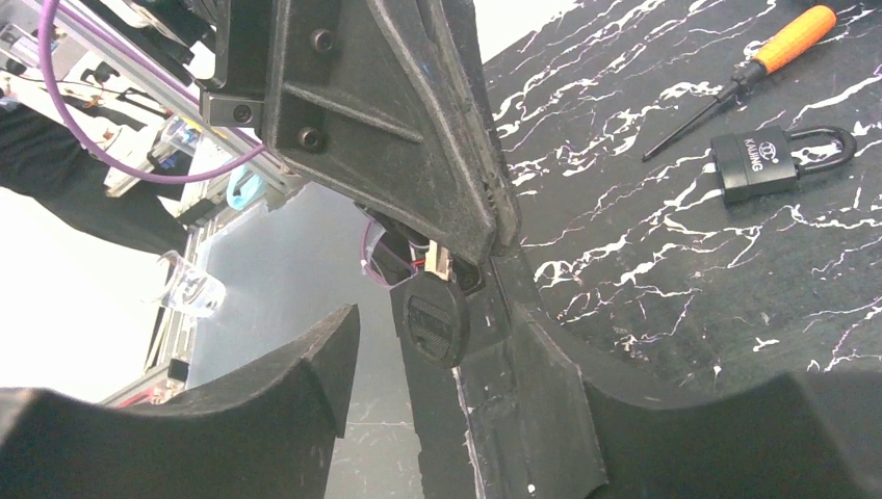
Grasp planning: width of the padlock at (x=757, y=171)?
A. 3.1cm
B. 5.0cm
B
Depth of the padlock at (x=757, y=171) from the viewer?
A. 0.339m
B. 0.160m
A
